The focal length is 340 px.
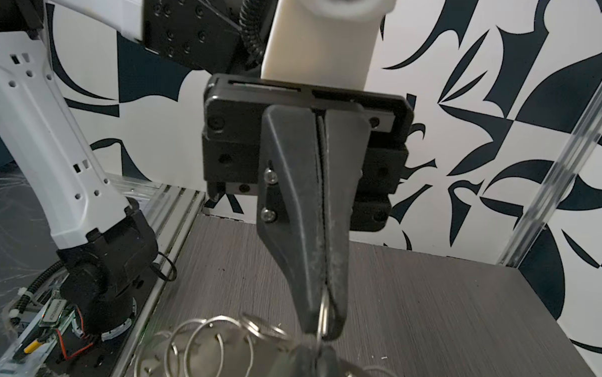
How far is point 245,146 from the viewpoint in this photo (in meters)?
0.157

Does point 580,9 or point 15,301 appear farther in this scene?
point 580,9

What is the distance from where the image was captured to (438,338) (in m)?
0.547

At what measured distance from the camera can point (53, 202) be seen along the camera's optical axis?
13.98 inches

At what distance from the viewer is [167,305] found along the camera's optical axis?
1.644 feet

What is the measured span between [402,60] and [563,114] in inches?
13.87

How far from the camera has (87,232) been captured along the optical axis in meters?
0.361

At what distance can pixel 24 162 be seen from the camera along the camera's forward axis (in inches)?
13.49

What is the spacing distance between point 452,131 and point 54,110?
2.106 ft

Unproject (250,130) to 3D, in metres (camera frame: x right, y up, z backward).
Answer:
(-0.022, 0.024, -0.148)

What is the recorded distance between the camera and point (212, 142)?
155mm

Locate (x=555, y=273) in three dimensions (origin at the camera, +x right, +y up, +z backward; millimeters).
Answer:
(534, -165, -686)

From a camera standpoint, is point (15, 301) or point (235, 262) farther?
point (235, 262)

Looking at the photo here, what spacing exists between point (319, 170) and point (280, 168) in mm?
15

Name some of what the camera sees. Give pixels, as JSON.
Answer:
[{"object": "split ring", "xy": [326, 309]}]

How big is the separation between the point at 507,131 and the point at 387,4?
681mm

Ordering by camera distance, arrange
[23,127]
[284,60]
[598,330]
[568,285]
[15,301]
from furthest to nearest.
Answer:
1. [568,285]
2. [598,330]
3. [15,301]
4. [23,127]
5. [284,60]

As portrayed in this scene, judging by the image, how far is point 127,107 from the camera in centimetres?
65.3
